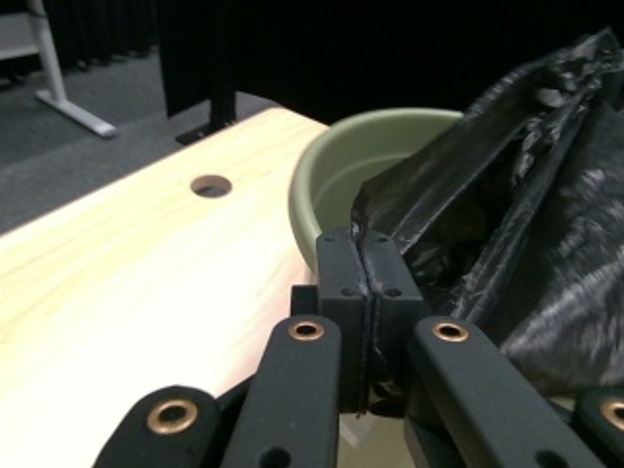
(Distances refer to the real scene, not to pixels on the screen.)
**Question:** Checking: how far is the spot at pixel x=353, y=408 from the spot at pixel x=240, y=443? Round it.
**Answer:** 4 centimeters

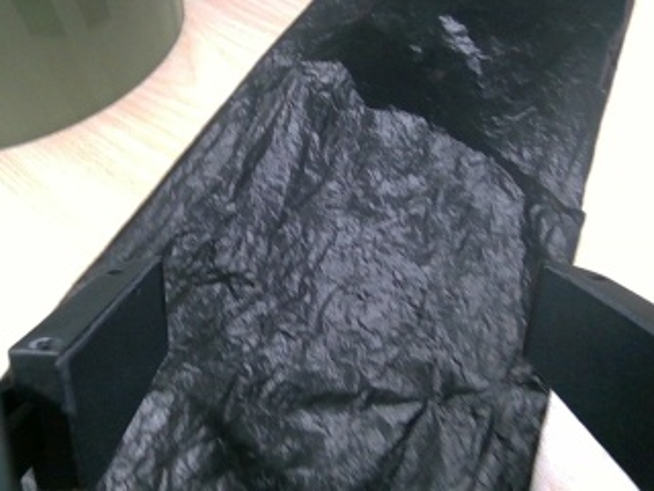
**Question:** Checking: how far is the spot at pixel x=88, y=359 from the spot at pixel x=146, y=283? Round it.
**Answer:** 2 centimeters

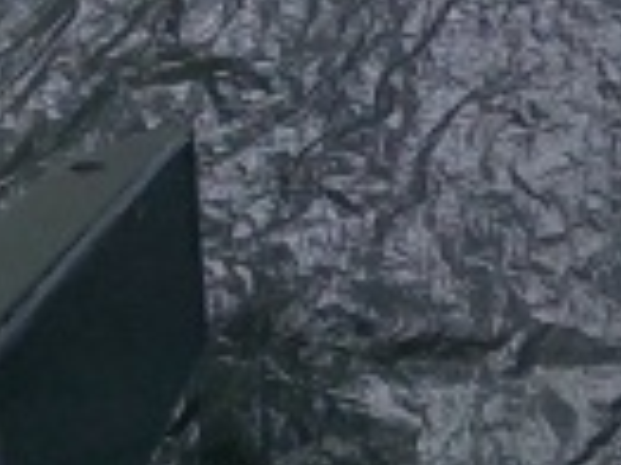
**Question:** Checking: how far is the spot at pixel x=187, y=40 from the spot at pixel x=97, y=230? Round it.
**Answer:** 6 centimeters

